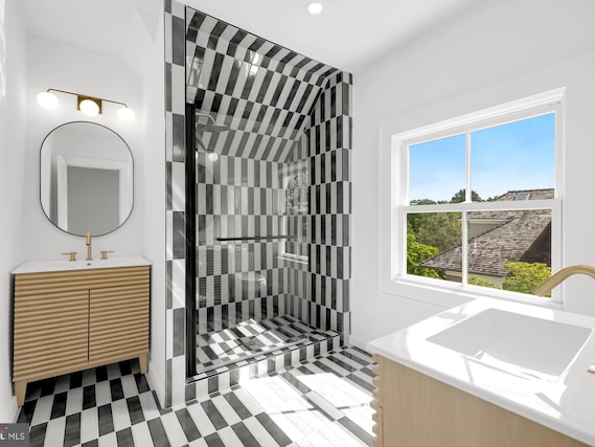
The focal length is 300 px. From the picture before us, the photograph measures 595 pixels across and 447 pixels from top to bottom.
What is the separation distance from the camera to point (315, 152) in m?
3.00

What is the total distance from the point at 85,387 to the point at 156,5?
102 inches

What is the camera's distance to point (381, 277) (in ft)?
8.17

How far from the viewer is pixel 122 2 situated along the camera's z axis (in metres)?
1.91

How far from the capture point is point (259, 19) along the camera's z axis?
203cm

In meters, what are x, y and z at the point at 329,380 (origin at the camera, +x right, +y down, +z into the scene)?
(0.23, 1.14, 2.15)

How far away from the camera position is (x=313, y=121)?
305 centimetres

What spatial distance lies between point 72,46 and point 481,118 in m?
3.18

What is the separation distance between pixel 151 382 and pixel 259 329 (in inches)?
36.3

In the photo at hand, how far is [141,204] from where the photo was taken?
266 cm

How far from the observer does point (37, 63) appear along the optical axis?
2.28 m

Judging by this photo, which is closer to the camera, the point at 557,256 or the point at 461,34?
the point at 557,256

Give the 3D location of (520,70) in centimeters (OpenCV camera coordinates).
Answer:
(127, -87, 171)

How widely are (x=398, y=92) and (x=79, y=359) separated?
3040mm

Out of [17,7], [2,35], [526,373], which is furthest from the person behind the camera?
[17,7]

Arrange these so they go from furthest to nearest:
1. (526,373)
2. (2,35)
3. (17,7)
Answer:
(17,7)
(2,35)
(526,373)

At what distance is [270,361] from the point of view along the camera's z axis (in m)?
2.25

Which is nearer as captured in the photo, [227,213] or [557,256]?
[557,256]

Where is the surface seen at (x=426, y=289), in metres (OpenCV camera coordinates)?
(0.93, 0.48, 2.17)

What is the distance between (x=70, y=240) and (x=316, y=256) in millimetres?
2140

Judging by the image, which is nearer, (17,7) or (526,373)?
(526,373)

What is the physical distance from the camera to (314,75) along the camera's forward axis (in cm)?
279

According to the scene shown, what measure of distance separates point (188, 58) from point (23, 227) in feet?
5.88
